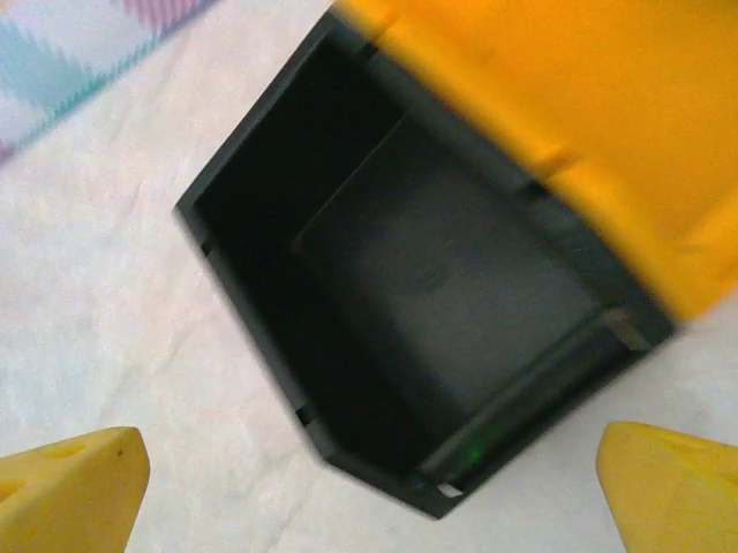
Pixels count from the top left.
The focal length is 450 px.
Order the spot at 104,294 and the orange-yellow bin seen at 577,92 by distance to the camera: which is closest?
the orange-yellow bin seen at 577,92

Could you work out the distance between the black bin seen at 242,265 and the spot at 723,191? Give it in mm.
about 204 millimetres

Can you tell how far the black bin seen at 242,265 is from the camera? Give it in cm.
about 21.3 centimetres

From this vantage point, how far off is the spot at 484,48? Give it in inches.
about 9.2 inches

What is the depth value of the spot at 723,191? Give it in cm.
about 17.8 centimetres

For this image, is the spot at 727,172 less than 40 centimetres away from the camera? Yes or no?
yes

